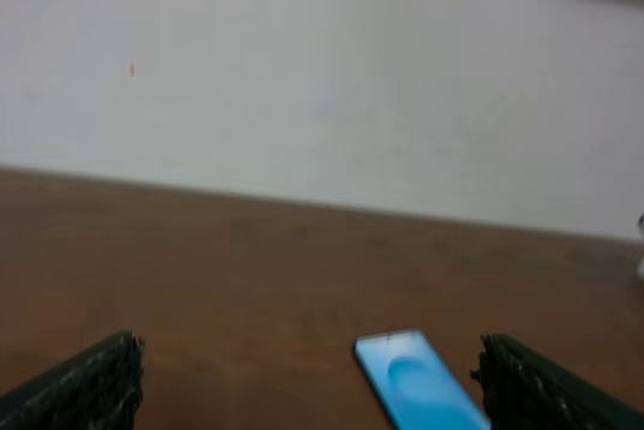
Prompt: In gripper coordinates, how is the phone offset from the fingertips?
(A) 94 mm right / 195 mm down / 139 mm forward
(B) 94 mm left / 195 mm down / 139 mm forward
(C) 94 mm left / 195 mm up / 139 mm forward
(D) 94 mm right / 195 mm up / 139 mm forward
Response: (A)

